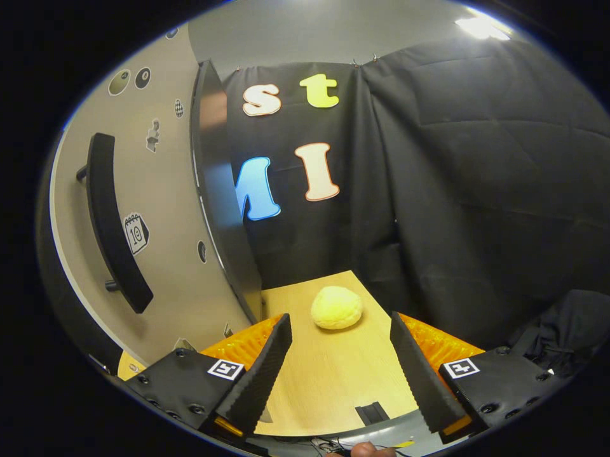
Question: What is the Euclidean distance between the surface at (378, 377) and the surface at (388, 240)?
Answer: ~69.5 cm

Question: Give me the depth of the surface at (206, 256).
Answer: Maybe 33.2 cm.

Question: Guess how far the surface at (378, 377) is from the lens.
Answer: 35.5 cm or so.

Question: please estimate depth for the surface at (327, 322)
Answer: 54.8 cm.

